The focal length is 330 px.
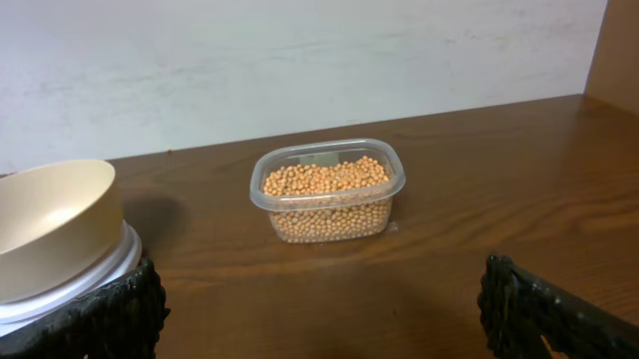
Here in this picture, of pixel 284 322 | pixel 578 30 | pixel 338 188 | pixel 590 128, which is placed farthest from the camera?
pixel 578 30

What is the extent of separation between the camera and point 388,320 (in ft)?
0.867

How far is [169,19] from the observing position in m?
0.497

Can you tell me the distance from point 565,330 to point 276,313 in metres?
0.252

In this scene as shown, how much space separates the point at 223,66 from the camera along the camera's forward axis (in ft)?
1.769

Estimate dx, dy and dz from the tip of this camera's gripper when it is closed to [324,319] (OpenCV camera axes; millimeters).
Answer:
(8, 86, 179)

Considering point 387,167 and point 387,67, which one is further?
point 387,67

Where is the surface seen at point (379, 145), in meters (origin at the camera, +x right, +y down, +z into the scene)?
(0.075, -0.038, 0.383)

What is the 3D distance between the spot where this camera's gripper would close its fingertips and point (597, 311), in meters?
0.065

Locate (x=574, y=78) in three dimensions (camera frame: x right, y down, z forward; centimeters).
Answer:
(48.4, -18.6, 60.0)

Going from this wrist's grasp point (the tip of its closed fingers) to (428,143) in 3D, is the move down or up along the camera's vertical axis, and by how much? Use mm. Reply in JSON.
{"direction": "up", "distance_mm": 90}

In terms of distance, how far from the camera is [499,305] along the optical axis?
88mm

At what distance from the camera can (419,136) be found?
0.544m

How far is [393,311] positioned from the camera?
0.271 metres

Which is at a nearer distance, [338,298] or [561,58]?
[338,298]

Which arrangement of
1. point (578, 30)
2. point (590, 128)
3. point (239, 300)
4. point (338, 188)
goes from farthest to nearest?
point (578, 30), point (590, 128), point (338, 188), point (239, 300)

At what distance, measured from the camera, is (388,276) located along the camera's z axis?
303 mm

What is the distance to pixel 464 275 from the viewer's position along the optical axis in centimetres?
29.1

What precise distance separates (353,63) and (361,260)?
36.2 centimetres

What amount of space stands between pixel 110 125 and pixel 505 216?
0.634m

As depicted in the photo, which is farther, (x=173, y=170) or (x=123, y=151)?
(x=123, y=151)

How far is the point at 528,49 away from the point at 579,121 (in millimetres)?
153

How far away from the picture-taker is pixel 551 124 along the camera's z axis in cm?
51.9

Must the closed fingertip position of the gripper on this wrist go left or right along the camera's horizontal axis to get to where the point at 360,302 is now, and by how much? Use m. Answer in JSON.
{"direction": "right", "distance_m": 0.039}

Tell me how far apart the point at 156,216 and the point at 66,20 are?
0.337 metres

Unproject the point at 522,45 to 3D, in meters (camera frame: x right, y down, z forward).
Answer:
(0.361, -0.232, 0.562)

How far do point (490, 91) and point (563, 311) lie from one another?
2.062 ft
